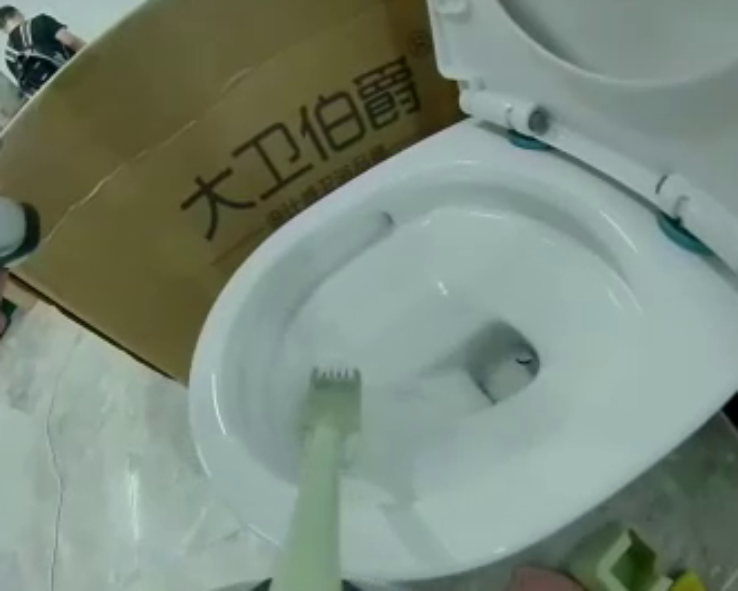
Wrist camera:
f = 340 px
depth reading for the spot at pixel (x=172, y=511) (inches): 23.0
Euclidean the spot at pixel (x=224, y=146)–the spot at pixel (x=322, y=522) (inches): 16.7
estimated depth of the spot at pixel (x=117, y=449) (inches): 29.9
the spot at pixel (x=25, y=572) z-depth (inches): 20.4
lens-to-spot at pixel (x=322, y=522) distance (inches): 3.8
